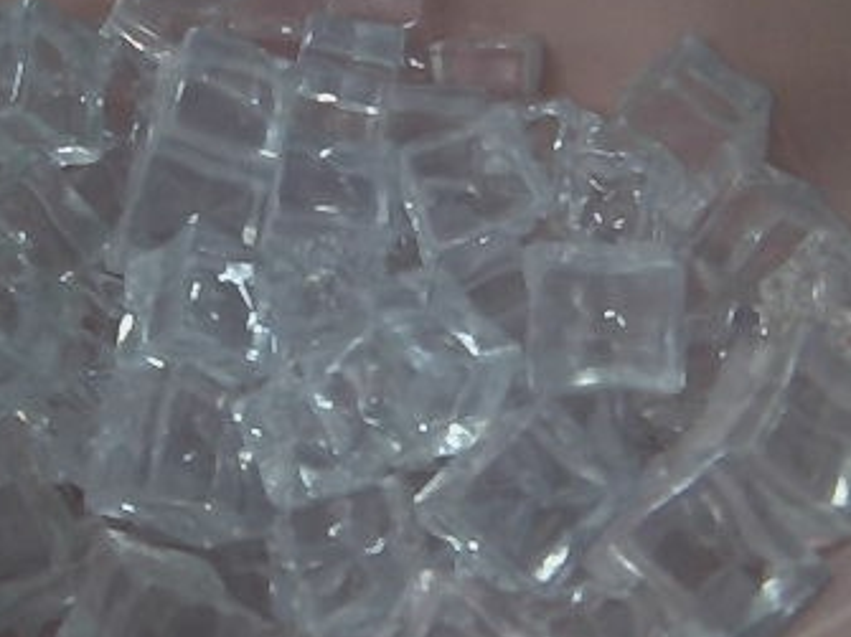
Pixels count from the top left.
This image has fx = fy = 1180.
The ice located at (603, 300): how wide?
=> 2.5 cm
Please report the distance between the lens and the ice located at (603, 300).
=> 19.2 cm
